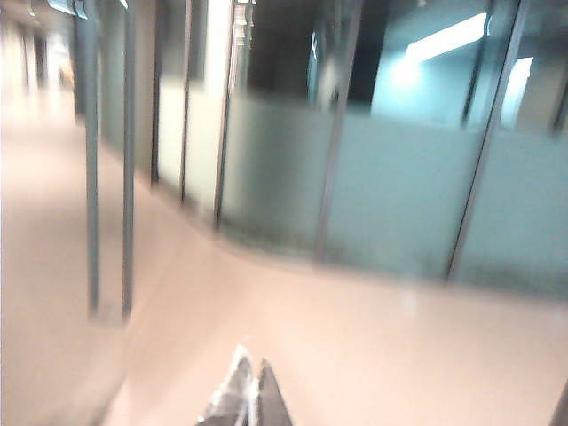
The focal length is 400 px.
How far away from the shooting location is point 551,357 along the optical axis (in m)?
2.063

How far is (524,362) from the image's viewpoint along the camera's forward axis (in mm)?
1987

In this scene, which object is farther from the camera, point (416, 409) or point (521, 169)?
point (521, 169)

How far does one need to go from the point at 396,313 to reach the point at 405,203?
716 mm

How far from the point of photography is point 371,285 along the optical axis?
8.456 feet

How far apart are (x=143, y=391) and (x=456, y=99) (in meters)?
2.259

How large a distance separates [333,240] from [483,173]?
1.023m

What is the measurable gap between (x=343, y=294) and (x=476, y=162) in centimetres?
114.3

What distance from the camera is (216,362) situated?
1701 mm

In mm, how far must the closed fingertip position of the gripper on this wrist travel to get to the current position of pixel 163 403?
1578

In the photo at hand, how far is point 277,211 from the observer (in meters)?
2.738

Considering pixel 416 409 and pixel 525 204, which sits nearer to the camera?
pixel 416 409

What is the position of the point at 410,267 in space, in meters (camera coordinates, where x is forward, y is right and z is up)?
(2.733, 0.805, -0.363)

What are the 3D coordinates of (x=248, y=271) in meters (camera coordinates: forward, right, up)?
(2.532, -0.268, -0.359)

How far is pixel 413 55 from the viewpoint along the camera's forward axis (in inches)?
94.74

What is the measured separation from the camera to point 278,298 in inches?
89.02

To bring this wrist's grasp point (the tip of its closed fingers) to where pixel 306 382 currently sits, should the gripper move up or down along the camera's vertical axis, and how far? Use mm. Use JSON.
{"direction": "down", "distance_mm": 649}

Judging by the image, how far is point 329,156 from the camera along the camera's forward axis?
2.551 m

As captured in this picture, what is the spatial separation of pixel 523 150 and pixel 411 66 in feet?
2.779

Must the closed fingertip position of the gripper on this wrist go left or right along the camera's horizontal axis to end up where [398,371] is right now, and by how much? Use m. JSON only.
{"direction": "right", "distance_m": 0.484}

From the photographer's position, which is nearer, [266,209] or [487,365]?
[487,365]

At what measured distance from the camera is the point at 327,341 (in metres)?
1.937

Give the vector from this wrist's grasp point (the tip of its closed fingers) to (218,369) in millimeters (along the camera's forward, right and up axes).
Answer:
(1566, -290, -601)

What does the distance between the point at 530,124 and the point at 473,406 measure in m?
1.741

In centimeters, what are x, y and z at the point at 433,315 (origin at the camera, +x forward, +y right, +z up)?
(230.8, 81.0, -57.9)
